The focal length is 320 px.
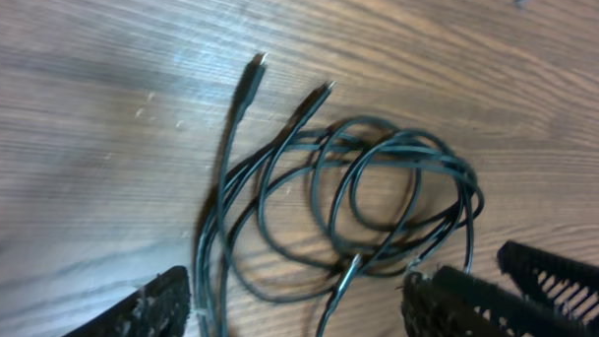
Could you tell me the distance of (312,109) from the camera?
0.20m

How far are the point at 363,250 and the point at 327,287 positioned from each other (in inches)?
1.54

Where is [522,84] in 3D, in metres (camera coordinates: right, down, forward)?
(0.202, -0.076, 0.287)

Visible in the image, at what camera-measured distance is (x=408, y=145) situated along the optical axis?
0.24m

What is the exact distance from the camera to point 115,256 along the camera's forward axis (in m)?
0.17

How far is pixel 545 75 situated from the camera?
0.30 m

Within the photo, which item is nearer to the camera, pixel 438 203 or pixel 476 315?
pixel 476 315

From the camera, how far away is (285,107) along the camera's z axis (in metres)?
0.20

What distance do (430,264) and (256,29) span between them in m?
0.24

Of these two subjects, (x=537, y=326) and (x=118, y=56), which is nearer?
(x=537, y=326)

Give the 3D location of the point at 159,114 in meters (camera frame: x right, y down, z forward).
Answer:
(-0.075, -0.029, 0.171)

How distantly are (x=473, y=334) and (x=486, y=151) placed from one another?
0.26m

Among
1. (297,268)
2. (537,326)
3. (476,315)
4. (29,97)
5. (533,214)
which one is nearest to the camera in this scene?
(476,315)

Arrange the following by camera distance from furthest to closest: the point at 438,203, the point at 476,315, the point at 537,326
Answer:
1. the point at 438,203
2. the point at 537,326
3. the point at 476,315

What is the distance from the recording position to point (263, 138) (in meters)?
0.20

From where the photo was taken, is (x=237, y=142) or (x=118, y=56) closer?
(x=118, y=56)

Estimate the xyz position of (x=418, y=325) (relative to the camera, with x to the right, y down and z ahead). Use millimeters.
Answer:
(32, 42, 84)

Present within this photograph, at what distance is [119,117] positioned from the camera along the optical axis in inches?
6.44

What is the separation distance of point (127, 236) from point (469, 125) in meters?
0.27

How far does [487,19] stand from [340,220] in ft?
0.65

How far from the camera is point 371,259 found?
248mm

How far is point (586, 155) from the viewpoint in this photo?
35.4 centimetres
